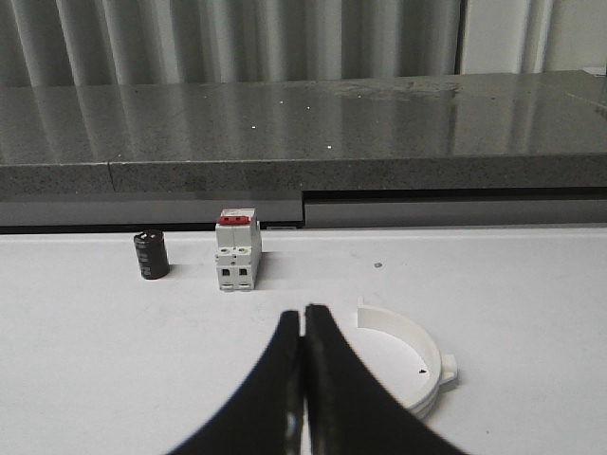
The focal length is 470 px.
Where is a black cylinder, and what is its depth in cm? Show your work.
Position in the image: (150, 255)
Edges: (146, 230), (156, 278)
Apparent size = sqrt((156 - 146)^2 + (278 - 230)^2) = 49 px
Physical size: about 5.3 cm
Distance from the camera = focal length * physical size / apparent size = 470 * 5.3 / 49 = 50.8 cm
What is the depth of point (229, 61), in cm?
108.0
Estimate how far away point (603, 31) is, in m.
1.085
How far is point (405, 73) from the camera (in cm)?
109.0
